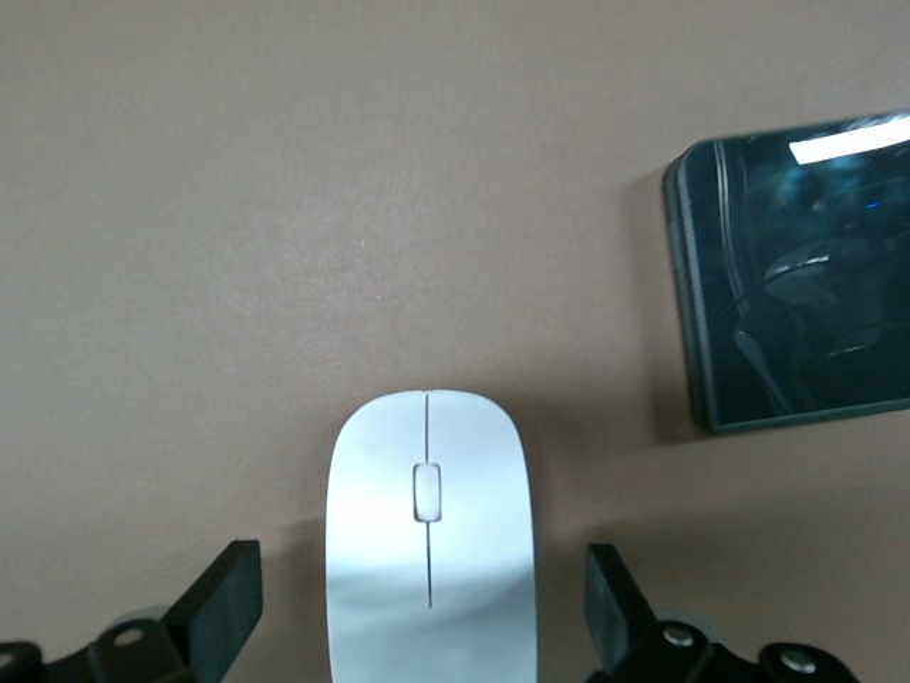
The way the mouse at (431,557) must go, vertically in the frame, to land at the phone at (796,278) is up.
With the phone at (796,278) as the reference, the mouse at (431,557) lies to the left in the picture.
